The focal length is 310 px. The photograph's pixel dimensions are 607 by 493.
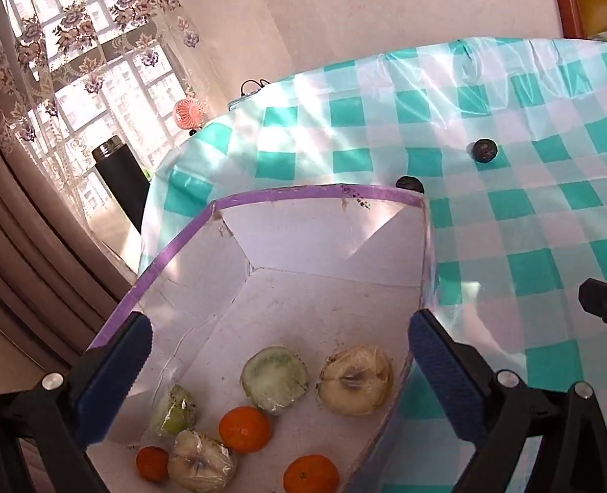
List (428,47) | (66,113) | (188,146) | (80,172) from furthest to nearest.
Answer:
(80,172)
(66,113)
(428,47)
(188,146)

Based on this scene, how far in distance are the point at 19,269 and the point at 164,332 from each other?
0.539 m

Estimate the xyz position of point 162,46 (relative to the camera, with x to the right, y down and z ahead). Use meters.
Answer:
(-0.503, -0.722, 0.889)

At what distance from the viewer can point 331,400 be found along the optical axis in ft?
0.743

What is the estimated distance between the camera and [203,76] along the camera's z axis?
3.387ft

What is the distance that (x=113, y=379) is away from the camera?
7.2cm

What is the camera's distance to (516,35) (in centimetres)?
55.8

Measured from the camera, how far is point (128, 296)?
0.276m

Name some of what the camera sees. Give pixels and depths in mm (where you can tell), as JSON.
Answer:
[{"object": "curtained window", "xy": [78, 19]}, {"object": "purple-rimmed box", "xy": [308, 196], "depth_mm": 301}, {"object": "black bottle", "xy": [120, 177], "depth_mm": 426}, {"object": "wrapped green round fruit", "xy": [276, 379], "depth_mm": 253}]

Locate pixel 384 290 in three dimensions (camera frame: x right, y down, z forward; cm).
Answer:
(8.4, 4.6, 31.7)

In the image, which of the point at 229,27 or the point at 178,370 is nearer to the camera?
the point at 178,370

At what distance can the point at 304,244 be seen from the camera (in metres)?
0.346

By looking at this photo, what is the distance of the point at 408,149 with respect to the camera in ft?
1.444

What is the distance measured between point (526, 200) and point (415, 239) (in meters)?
0.203

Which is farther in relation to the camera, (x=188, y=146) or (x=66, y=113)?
(x=66, y=113)

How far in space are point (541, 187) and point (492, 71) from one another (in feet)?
0.700

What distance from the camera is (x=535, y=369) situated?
0.644 feet

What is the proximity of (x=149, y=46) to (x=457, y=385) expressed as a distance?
122.3cm
